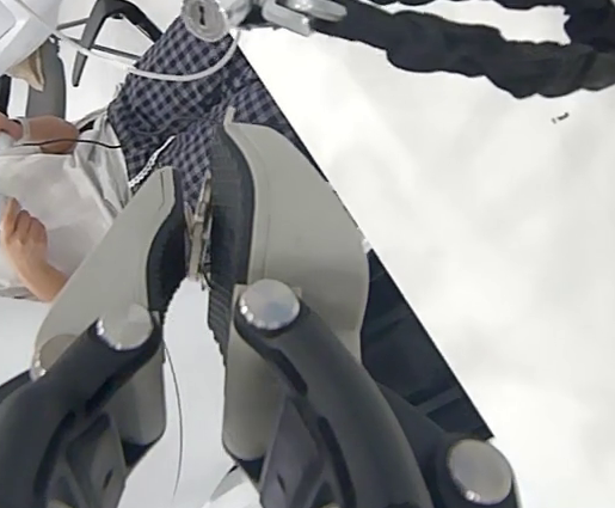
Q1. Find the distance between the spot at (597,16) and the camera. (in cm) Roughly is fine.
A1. 33 centimeters, roughly.

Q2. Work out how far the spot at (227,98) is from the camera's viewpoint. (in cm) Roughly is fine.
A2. Close to 91 centimeters.

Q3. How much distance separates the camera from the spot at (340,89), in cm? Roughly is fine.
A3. The camera is 57 centimeters from the spot at (340,89).

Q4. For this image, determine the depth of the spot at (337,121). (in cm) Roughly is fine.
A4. About 58 centimeters from the camera.

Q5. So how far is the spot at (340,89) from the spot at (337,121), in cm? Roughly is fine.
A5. The distance is about 3 centimeters.

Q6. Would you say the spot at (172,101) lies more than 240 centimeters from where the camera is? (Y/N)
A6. N

